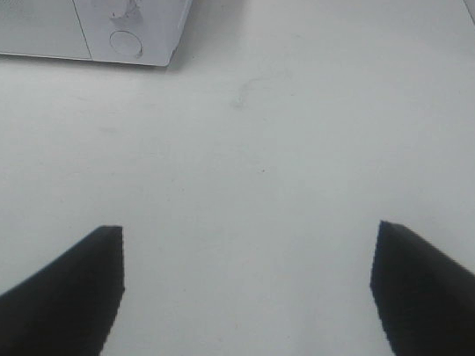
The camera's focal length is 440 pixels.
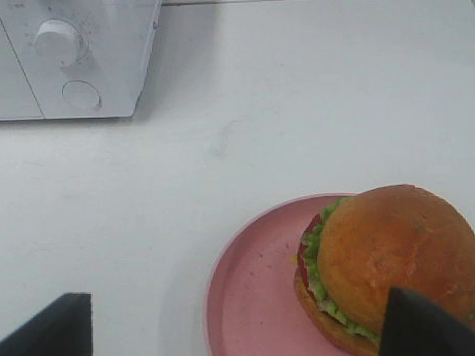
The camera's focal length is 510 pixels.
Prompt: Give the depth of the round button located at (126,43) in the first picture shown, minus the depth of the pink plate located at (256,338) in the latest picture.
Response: 12.3 centimeters

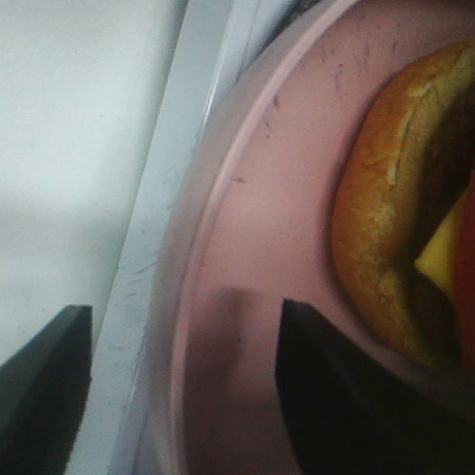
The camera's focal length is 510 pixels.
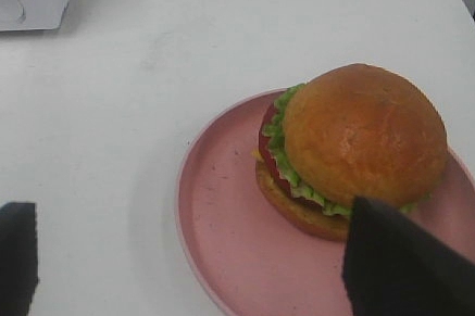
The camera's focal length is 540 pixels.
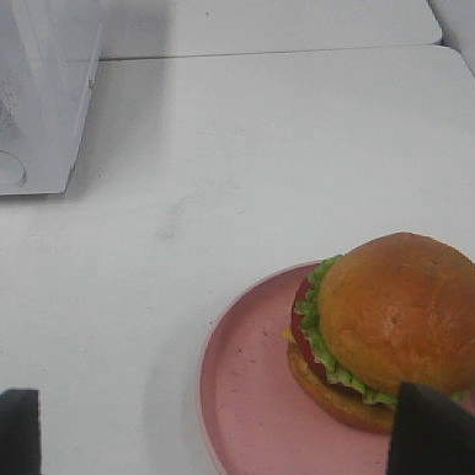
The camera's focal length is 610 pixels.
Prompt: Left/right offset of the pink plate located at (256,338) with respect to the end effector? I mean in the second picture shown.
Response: 1.9 centimeters to the right

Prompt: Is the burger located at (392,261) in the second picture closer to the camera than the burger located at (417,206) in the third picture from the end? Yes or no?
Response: no

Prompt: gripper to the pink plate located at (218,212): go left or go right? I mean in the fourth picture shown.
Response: right

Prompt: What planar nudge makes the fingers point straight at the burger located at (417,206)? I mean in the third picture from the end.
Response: 7.1 centimeters to the right / 1.6 centimeters up

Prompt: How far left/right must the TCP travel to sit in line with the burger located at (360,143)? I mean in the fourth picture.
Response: 10.4 centimeters to the right

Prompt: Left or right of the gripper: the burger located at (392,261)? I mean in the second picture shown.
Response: right

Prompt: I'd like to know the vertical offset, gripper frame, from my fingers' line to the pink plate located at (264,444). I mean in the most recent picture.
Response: 16.1 centimeters down

